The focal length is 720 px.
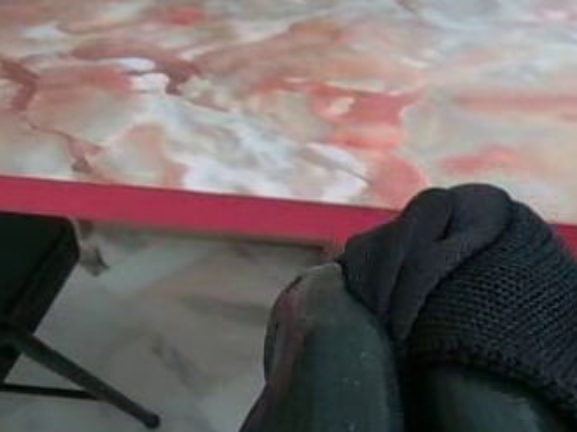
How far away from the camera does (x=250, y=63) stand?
42.1 centimetres

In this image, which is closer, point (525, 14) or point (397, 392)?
point (397, 392)

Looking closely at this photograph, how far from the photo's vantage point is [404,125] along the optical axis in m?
0.341

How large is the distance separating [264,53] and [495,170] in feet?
0.611

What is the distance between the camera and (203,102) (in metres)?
0.372

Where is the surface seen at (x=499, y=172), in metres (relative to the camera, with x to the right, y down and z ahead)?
(0.090, -0.019, 0.300)

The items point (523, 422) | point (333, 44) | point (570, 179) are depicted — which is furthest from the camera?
point (333, 44)

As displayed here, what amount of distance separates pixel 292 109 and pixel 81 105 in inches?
4.34

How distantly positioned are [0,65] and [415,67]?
0.244 metres

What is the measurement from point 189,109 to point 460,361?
312 mm

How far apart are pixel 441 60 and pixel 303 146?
14.8 centimetres

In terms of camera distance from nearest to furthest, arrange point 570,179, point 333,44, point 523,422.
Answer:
point 523,422
point 570,179
point 333,44

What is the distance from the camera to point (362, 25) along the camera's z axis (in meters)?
0.486

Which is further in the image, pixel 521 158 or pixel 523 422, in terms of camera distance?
pixel 521 158

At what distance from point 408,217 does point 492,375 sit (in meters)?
0.027

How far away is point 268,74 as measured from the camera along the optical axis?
406 millimetres

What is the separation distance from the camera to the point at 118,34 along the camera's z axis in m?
0.472

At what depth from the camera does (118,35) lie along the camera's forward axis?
46.9 centimetres

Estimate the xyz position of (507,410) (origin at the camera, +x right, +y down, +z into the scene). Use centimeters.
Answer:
(2.0, 1.7, 6.2)

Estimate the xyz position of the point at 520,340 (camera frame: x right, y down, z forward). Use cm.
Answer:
(2.2, 1.2, 6.6)

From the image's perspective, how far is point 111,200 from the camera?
1.031 ft

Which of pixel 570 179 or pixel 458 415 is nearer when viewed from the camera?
pixel 458 415

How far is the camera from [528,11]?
1.749 feet
